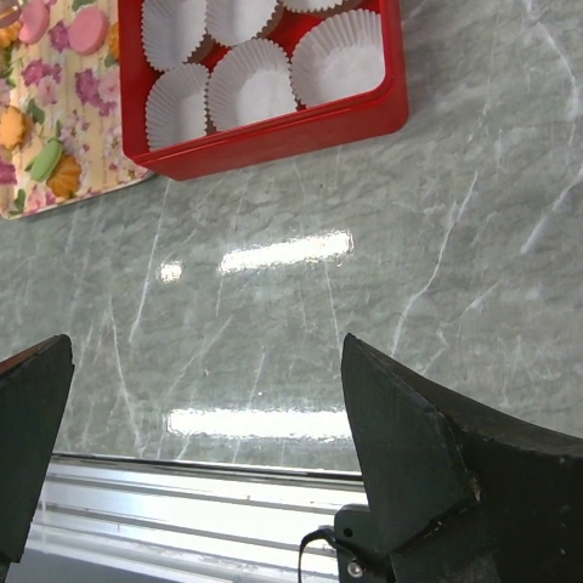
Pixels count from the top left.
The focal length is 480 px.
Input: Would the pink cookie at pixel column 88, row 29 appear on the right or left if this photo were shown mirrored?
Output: right
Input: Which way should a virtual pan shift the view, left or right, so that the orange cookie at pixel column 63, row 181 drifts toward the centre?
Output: left
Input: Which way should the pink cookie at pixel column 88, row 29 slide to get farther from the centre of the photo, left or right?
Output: left
